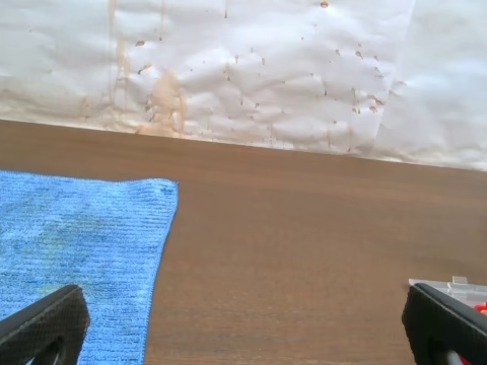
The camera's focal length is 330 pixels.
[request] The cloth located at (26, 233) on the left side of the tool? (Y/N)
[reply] Y.
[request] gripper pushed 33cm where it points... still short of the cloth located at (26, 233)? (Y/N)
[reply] N.
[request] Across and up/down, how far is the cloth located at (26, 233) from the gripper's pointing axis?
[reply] Left: 24.0cm, down: 13.0cm.
